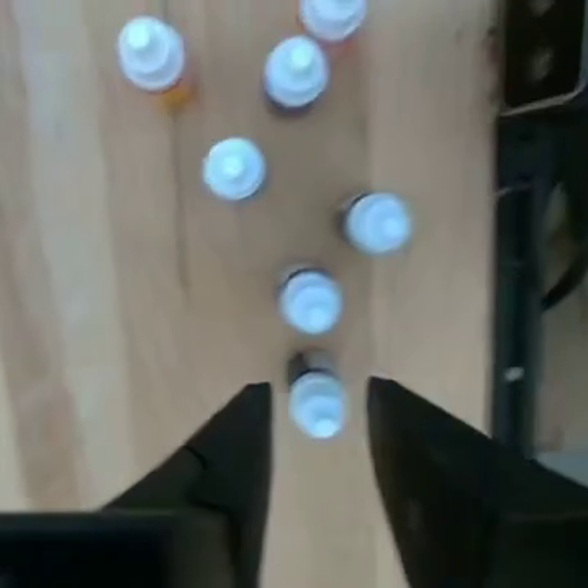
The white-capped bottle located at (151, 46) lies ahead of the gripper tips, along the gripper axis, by 2 in.
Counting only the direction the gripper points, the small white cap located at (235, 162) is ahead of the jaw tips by 2 in.
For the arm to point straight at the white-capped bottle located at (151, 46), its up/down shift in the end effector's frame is 3 in up.
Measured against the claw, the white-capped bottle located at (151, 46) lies left.
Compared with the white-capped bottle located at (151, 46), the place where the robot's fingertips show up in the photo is lower.
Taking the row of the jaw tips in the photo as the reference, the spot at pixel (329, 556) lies below it.
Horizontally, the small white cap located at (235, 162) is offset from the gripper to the left.
